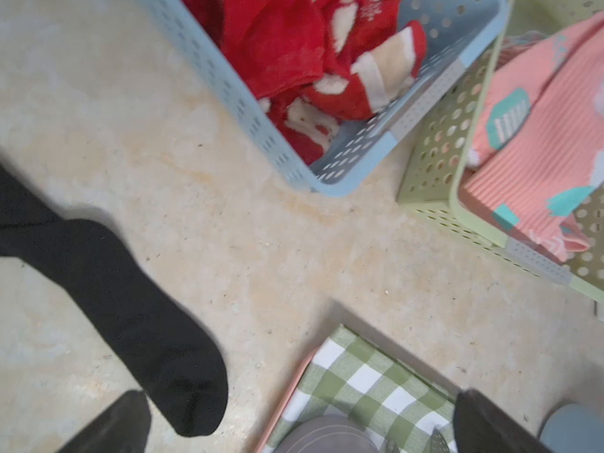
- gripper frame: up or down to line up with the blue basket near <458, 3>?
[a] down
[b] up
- b
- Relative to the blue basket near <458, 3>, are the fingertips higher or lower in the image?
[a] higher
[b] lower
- b
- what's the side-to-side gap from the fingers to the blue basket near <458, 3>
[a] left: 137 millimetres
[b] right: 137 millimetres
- b
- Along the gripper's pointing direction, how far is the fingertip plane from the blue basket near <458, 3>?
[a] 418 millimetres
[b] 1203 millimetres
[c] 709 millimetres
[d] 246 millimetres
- d
